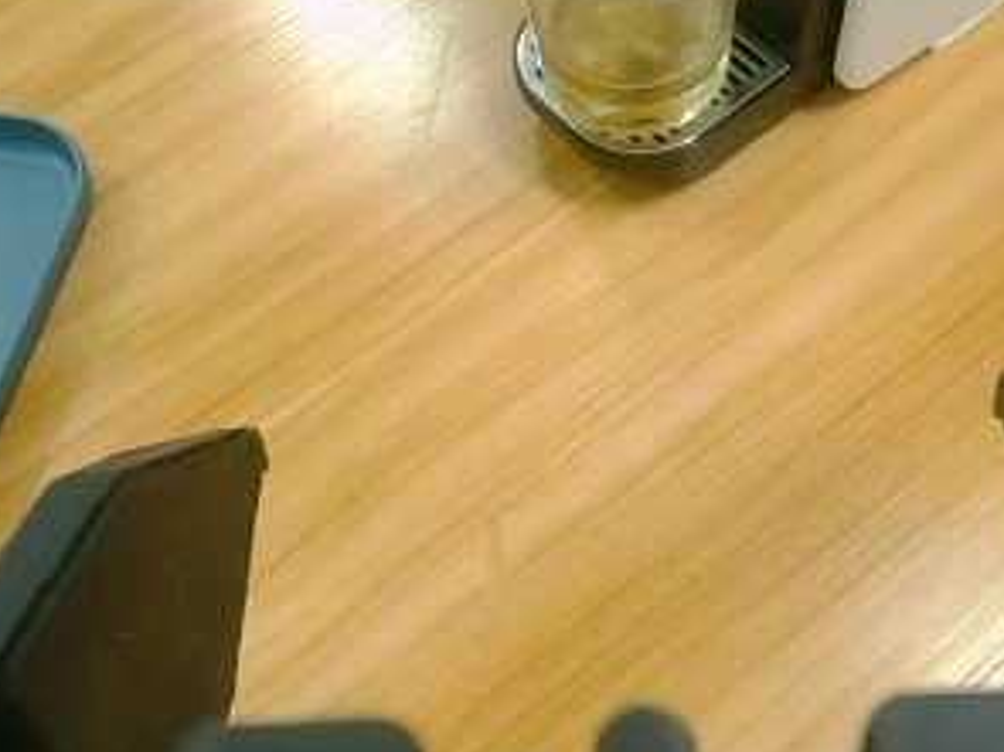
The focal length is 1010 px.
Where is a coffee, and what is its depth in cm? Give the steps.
Position in the image: (631, 52)
Edges: (547, 47), (726, 29)
Apparent size = √((726 - 547)² + (47 - 29)²) = 180 px
Actual size ≈ 5.7 cm
Distance from the camera = focal length · actual size / apparent size = 1010 · 5.7 / 180 = 32.0 cm
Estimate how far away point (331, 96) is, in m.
0.384
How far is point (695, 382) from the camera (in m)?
0.334
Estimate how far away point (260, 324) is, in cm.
34.7
